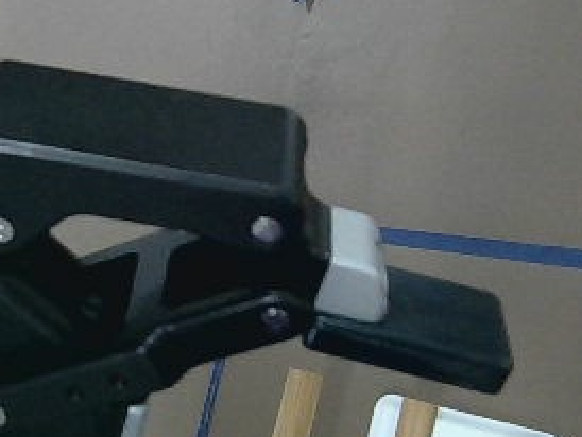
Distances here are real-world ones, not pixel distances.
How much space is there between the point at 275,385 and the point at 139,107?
429 millimetres

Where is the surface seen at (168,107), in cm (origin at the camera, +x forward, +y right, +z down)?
(19.4, -2.4, -2.2)

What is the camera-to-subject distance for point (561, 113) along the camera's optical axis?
53.7 centimetres

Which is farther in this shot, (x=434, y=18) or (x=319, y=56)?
(x=319, y=56)

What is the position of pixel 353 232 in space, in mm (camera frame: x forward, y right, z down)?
(205, 13, 3)

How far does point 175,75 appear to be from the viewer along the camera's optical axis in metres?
0.733

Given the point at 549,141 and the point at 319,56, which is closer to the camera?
the point at 549,141

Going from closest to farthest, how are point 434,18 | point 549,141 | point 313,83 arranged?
point 549,141, point 434,18, point 313,83

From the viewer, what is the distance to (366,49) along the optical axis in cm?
62.9

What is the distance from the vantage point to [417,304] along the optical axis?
209mm

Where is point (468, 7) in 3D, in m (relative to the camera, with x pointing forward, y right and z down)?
(0.591, 0.104, -0.125)

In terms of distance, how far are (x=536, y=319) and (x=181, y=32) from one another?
0.363 m

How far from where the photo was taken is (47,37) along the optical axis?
33.46 inches

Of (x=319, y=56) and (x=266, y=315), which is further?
(x=319, y=56)

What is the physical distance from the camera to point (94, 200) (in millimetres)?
182

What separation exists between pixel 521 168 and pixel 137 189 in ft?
1.292

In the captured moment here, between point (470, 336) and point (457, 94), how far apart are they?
1.284ft

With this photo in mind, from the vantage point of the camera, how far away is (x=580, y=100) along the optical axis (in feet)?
1.748

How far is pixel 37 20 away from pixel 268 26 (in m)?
0.281

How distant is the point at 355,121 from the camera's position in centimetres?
61.8

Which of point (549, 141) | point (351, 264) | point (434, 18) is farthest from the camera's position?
point (434, 18)

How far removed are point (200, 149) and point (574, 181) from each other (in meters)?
0.374

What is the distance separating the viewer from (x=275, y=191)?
183 mm
